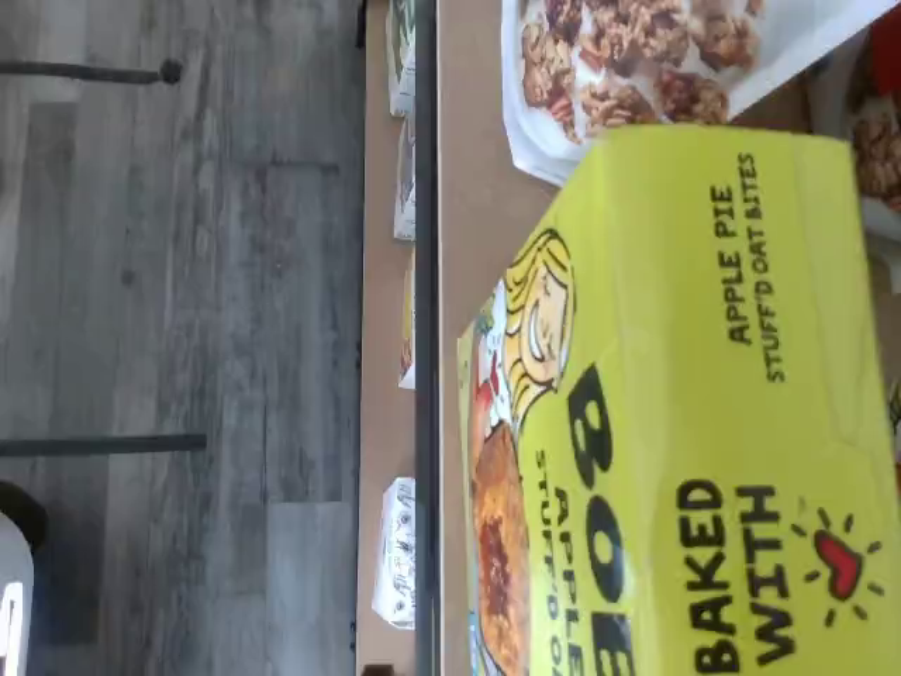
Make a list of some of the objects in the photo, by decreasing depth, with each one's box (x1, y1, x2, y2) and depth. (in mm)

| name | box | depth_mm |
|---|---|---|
| small white box | [386, 0, 415, 117] | 931 |
| small white box | [394, 115, 415, 241] | 928 |
| white snack bag | [372, 477, 415, 630] | 725 |
| white snack bag | [501, 0, 895, 184] | 264 |

